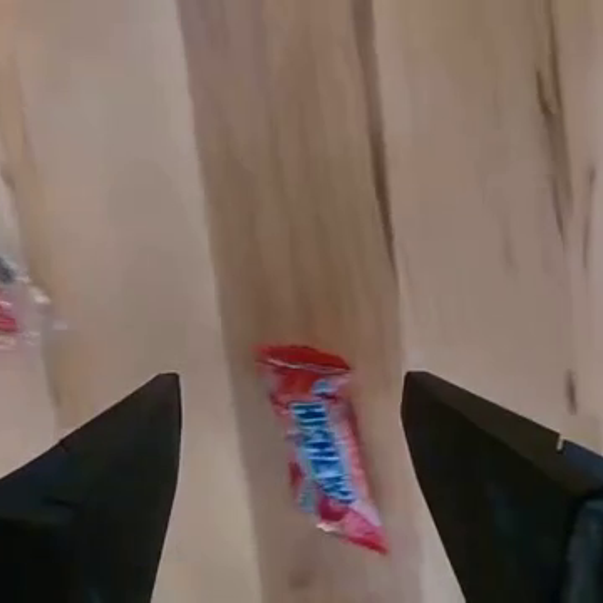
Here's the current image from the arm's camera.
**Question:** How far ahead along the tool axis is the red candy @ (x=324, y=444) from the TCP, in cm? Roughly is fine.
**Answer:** 2 cm from the fingertips.

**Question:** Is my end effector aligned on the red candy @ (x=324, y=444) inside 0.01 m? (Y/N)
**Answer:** N

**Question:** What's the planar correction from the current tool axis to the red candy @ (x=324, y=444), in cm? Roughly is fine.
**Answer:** The gripper should go 1 cm right and 3 cm down.

